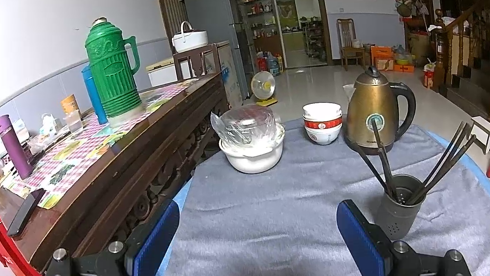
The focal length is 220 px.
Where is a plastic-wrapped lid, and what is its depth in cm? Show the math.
Location: (251, 125)
Endpoints: (217, 132), (274, 121)
Size in pixels = sqrt((274 - 217)**2 + (132 - 121)**2) = 58 px
Physical size ~ 15.2 cm
Distance from the camera = focal length * physical size / size in pixels = 220 * 15.2 / 58 = 57.7 cm
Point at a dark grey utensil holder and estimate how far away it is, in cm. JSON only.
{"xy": [395, 218], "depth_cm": 30.3}
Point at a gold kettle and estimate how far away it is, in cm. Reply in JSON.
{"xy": [374, 98], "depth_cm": 50.9}
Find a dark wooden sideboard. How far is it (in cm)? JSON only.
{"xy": [147, 165], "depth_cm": 48.8}
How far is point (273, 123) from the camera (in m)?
0.568
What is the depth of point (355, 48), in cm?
392.1
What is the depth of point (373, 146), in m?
0.551
